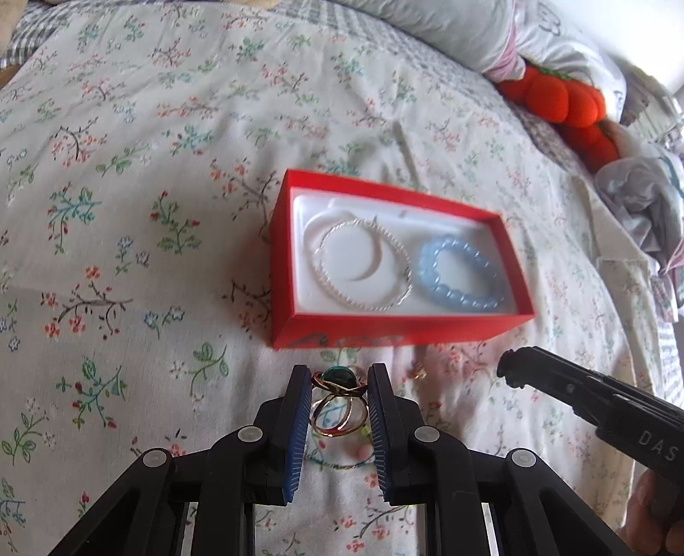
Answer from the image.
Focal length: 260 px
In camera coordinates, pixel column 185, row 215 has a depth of 7.5 in.
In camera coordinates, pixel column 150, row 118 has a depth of 8.2 in.
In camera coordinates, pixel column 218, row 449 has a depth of 2.8 in.
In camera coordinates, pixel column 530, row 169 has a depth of 17.3 in.
